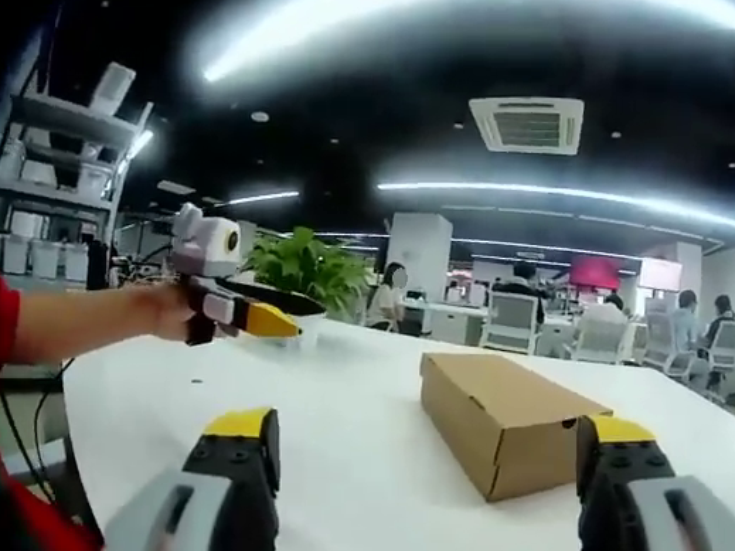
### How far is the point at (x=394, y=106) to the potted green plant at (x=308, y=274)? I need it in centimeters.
approximately 239 cm

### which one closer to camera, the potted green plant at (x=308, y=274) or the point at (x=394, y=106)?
the potted green plant at (x=308, y=274)

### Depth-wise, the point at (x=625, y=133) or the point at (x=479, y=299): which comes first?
the point at (x=625, y=133)

